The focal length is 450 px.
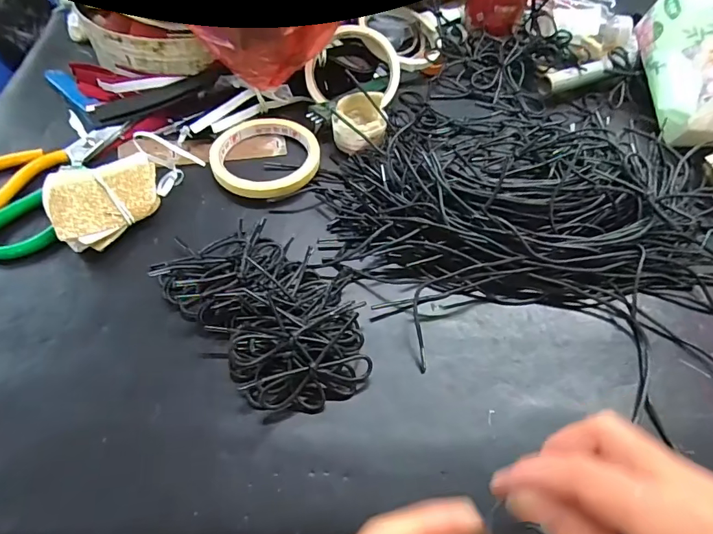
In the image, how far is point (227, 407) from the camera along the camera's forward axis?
0.935ft

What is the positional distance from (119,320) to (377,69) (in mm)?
348

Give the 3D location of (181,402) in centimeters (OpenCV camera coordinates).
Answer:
(-11.1, 8.6, 28.6)

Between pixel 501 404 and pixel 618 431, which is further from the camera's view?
pixel 501 404

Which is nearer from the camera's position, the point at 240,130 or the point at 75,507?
the point at 75,507

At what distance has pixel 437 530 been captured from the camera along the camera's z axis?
0.187m

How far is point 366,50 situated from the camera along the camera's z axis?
466mm

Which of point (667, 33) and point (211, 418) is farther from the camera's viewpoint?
point (667, 33)

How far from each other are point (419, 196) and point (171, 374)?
0.723ft

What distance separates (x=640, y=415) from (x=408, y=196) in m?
0.220

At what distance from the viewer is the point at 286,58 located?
0.415m

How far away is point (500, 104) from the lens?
0.463m

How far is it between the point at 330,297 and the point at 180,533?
16.3 centimetres

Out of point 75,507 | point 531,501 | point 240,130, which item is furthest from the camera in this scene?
point 240,130

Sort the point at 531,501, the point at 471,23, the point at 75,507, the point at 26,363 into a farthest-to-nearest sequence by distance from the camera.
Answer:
the point at 471,23 > the point at 26,363 > the point at 75,507 > the point at 531,501

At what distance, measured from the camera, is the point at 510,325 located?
0.327 m

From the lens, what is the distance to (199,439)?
0.275 m

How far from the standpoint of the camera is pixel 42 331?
1.017ft

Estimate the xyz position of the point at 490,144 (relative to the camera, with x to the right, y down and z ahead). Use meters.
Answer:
(0.127, -0.116, 0.425)

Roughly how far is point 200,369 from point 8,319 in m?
0.141

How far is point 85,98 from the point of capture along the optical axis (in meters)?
0.427

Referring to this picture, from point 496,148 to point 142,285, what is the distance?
0.328 m

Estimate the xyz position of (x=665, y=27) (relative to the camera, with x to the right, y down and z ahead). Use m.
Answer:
(0.302, -0.234, 0.440)
